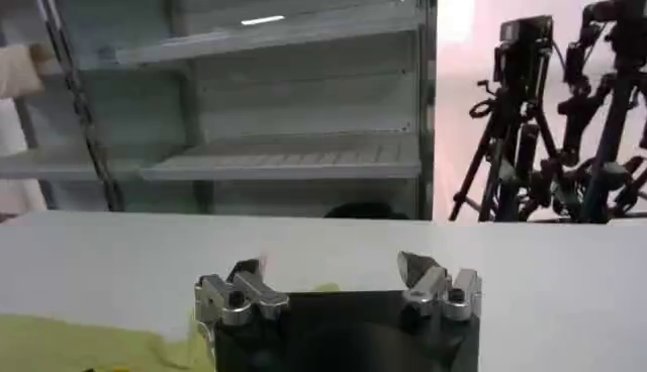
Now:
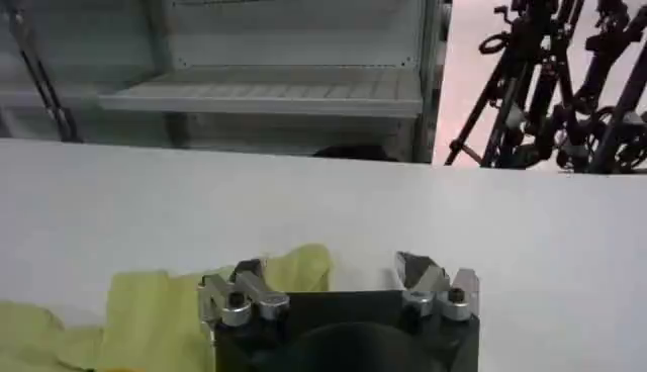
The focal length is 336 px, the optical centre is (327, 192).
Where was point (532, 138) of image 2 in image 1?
[525, 190]
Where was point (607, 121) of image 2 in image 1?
[590, 172]
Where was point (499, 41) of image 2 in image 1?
[487, 106]
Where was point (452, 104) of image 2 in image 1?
[452, 161]
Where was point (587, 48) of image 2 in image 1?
[560, 112]
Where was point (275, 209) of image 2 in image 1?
[298, 260]
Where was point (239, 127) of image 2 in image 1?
[259, 190]
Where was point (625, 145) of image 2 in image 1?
[616, 191]
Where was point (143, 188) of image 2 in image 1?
[194, 248]
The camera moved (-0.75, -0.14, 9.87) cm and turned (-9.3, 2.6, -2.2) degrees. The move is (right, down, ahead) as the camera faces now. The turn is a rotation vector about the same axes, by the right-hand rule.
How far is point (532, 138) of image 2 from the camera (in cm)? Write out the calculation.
In image 1: (525, 190)
Lens distortion: small
With the camera's turn undone = (525, 190) rotated by (9.3, -2.6, 2.2) degrees = (508, 143)
Shift in x = 508 - 532 = -24 px
Pixels from centre = 508 - 327 = 181 px
Depth = (focal length * move right - pixels from centre * move ahead) / shift = (336 * (-0.75) - 181 * 9.87) / (-24) = (-252 - 1786.47) / (-24) = -2038.47 / (-24) = 84.9 cm
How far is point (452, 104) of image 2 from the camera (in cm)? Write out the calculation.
In image 1: (452, 161)
Lens distortion: small
With the camera's turn undone = (452, 161) rotated by (9.3, -2.6, 2.2) degrees = (440, 110)
Shift in x = 440 - 452 = -12 px
Pixels from centre = 440 - 327 = 113 px
Depth = (focal length * move right - pixels from centre * move ahead) / shift = (336 * (-0.75) - 113 * 9.87) / (-12) = (-252 - 1115.31) / (-12) = -1367.31 / (-12) = 113.9 cm
